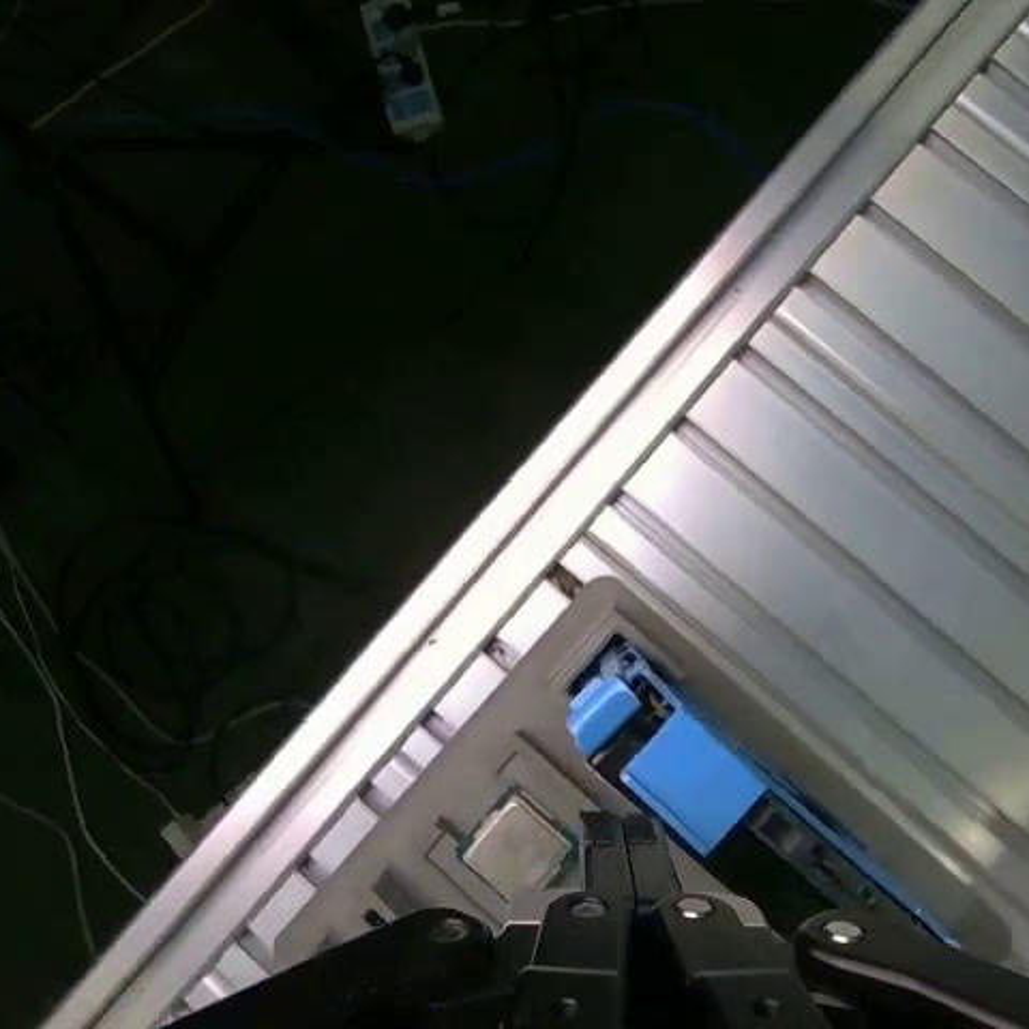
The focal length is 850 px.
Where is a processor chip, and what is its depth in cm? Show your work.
Location: (515, 852)
Edge pixels: (487, 882), (546, 819)
Apparent span = √((546 - 487)² + (882 - 819)²) = 86 px
True span ≈ 3.3 cm
Distance = focal length · true span / apparent span = 850 · 3.3 / 86 = 32.6 cm
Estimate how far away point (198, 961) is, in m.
0.347
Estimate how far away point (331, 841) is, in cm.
34.7
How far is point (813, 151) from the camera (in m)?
0.350
